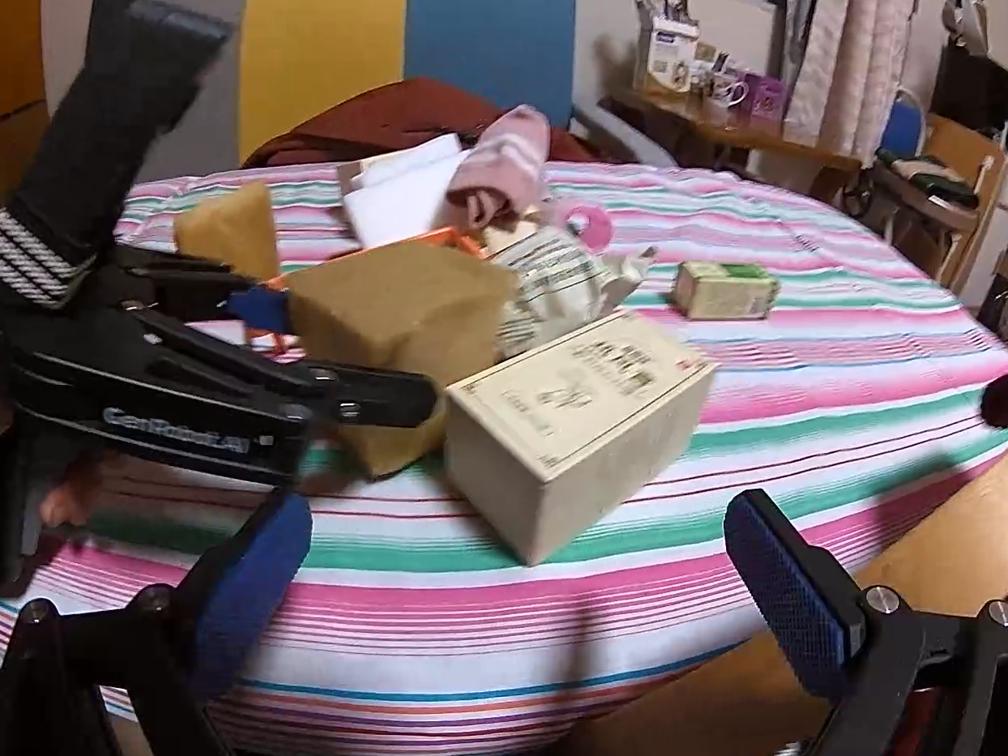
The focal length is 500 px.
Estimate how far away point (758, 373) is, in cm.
27.2
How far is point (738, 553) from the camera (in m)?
0.101
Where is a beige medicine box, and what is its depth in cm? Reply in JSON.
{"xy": [576, 416], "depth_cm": 16.1}
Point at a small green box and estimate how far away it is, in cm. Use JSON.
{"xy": [724, 290], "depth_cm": 30.9}
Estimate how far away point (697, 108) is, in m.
1.041
